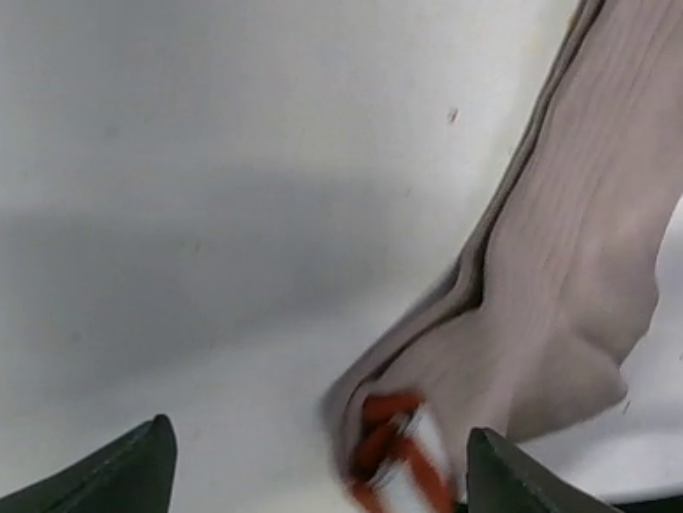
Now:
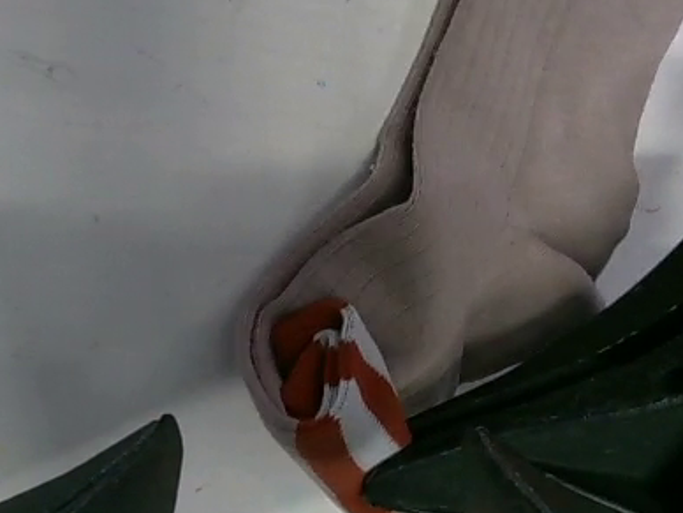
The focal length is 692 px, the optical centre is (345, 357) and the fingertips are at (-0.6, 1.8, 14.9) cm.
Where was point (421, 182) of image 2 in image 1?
[490, 294]
